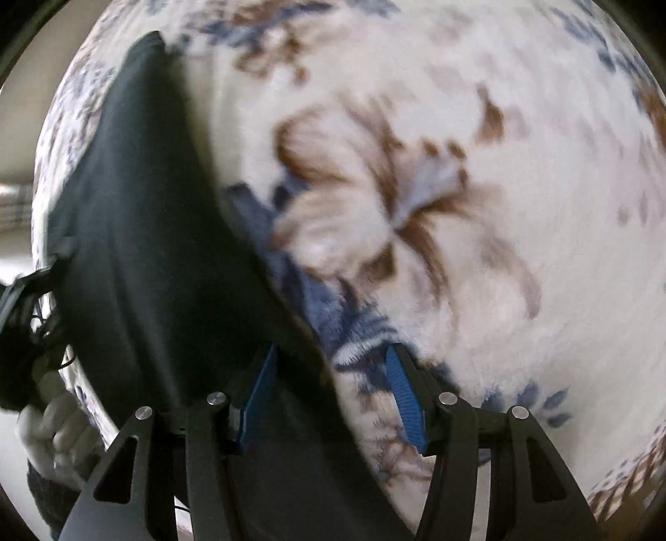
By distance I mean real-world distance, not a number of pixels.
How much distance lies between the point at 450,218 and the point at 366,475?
0.447ft

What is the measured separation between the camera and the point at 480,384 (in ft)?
0.302

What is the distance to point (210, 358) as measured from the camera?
11.2 centimetres

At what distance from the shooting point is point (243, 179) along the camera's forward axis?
114 mm

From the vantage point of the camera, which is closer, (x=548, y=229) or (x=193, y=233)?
(x=548, y=229)

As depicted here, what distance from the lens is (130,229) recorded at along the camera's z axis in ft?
0.361

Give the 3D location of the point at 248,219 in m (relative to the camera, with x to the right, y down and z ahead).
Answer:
(-0.041, -0.030, 0.115)

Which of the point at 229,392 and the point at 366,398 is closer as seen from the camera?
the point at 229,392

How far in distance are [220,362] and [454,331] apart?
10.9 centimetres

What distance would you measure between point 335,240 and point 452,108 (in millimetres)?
79

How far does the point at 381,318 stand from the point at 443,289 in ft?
0.095

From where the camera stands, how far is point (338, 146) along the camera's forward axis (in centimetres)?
10.0

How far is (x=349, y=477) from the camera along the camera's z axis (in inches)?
4.29

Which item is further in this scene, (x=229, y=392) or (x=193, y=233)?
(x=193, y=233)

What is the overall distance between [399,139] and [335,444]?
0.148 meters

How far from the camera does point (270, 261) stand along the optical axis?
0.112m

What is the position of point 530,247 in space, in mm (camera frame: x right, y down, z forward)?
(81, -14, 80)

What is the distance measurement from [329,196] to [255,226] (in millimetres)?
38

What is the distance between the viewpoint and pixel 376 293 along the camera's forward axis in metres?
0.104

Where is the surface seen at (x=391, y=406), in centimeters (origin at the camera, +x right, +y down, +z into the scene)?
(2.7, 5.9, 10.6)

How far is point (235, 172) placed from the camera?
0.376ft
